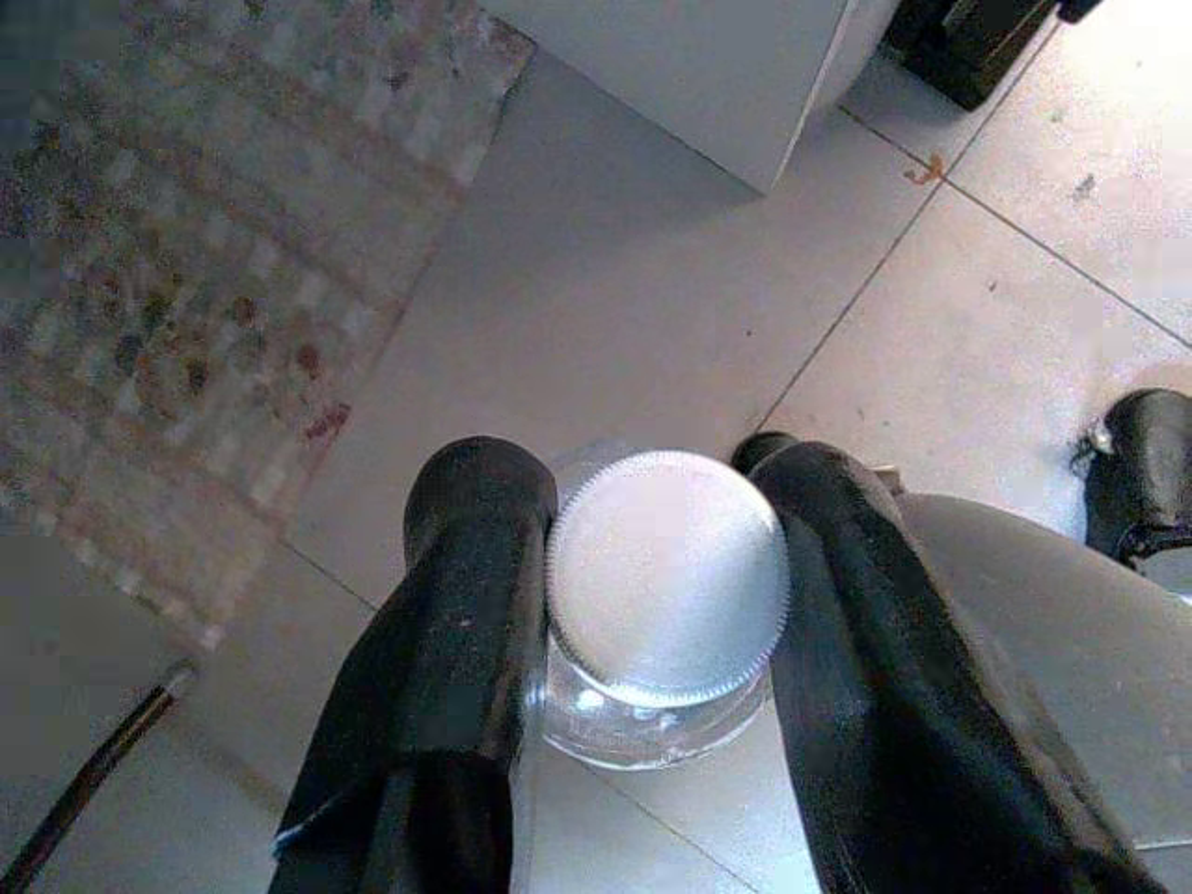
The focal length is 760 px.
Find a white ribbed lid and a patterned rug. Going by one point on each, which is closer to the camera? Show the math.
White ribbed lid: at (667, 578), depth ≈ 8.3 cm
Patterned rug: at (237, 185), depth ≈ 67.1 cm
Compare the depths: 8.3 < 67.1
Closer: white ribbed lid
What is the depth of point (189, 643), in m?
0.732
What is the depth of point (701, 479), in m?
0.085
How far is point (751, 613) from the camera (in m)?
0.083
